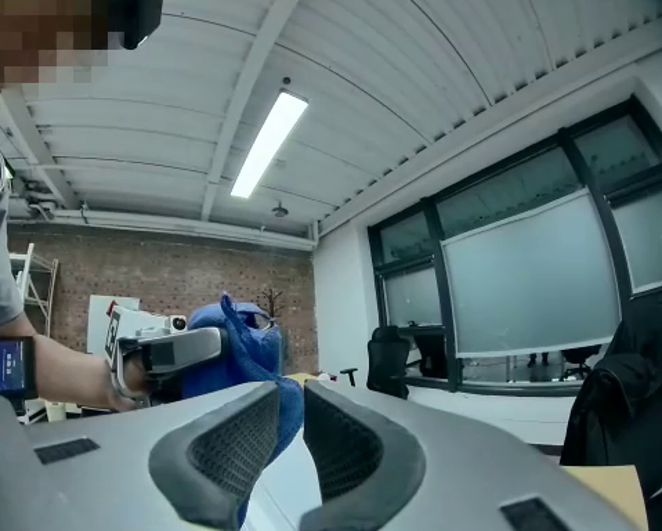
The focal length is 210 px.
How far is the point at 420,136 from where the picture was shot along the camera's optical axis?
6.352 ft

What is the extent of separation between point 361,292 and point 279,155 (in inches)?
76.28

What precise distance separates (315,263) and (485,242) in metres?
2.554

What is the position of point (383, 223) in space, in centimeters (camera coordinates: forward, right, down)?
(306.7, 77.2, -61.5)

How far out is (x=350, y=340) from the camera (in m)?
2.858

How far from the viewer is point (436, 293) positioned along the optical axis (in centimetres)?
236.2

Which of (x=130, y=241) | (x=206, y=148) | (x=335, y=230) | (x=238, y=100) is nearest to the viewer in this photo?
(x=238, y=100)

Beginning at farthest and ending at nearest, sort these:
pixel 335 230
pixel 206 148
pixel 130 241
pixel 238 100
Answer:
1. pixel 335 230
2. pixel 130 241
3. pixel 206 148
4. pixel 238 100

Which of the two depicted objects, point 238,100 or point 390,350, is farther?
point 390,350

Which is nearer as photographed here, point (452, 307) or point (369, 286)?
point (452, 307)

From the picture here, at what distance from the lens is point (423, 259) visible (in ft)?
8.154

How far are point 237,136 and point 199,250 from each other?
1.729 meters

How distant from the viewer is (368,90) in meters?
1.428

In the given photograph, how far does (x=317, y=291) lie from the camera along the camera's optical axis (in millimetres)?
3619

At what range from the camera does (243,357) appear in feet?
0.448

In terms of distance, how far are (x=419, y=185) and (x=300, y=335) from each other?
271.5 cm

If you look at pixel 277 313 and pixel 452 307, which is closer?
pixel 452 307

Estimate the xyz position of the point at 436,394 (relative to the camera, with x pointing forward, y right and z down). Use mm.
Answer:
(1976, 1184, 1360)

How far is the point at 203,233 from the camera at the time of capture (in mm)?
2514

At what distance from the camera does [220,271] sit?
8.966ft

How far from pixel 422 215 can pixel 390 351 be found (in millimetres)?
1728

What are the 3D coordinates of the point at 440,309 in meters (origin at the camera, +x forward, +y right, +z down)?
(2.227, 1.220, 0.464)

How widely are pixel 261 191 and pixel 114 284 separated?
229.3 cm
